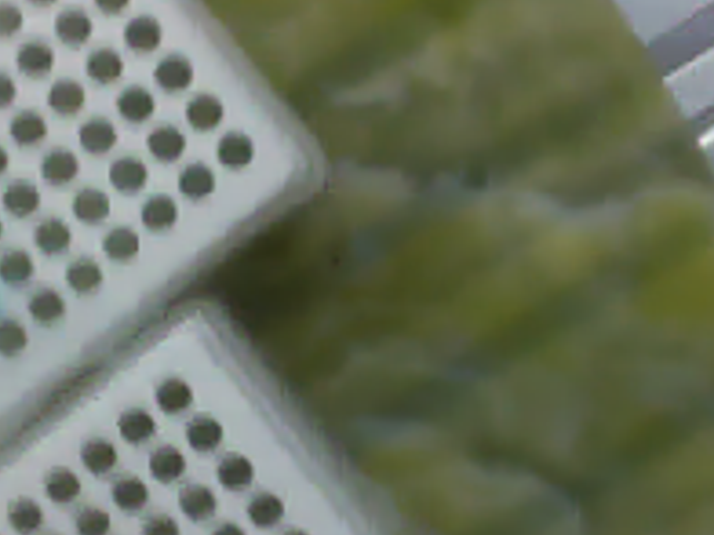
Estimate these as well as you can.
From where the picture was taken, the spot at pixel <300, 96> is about 15.9 inches away.
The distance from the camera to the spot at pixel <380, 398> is 16.3 inches.
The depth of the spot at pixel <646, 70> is 16.0 inches.
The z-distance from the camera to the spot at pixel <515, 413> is 16.3 inches.
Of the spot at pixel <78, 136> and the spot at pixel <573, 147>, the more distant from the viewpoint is the spot at pixel <573, 147>.
